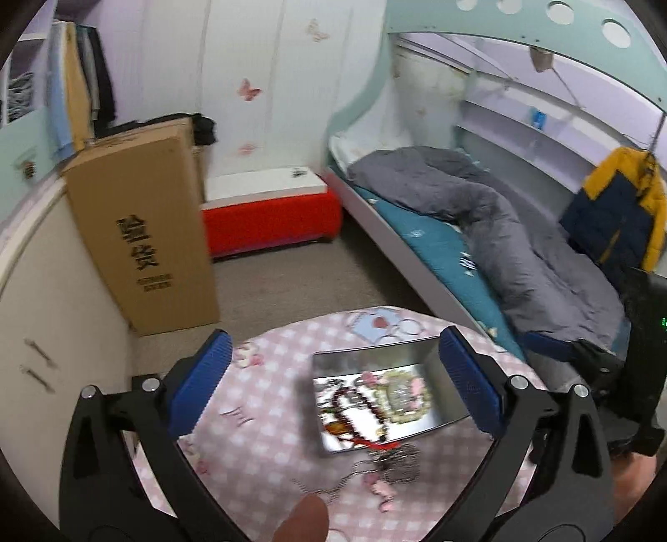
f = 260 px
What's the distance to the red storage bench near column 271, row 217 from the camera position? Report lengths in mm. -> Estimated at 1286 mm.
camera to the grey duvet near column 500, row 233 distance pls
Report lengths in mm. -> I'd estimate 832 mm.
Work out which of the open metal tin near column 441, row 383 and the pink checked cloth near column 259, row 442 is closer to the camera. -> The pink checked cloth, it seems.
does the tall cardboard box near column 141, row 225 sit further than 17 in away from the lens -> yes
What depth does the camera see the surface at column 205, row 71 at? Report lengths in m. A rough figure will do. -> 0.93 m, roughly.
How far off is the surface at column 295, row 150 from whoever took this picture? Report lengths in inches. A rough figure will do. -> Maybe 58 in.
